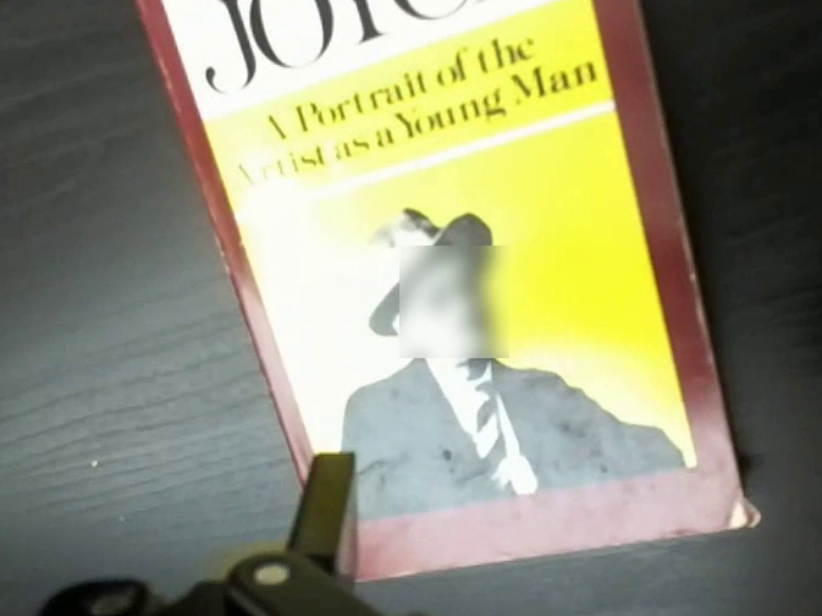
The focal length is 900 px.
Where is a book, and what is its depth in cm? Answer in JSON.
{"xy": [414, 88], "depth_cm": 20.2}
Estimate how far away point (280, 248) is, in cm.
22.5
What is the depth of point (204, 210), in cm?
22.9
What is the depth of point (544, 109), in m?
0.196
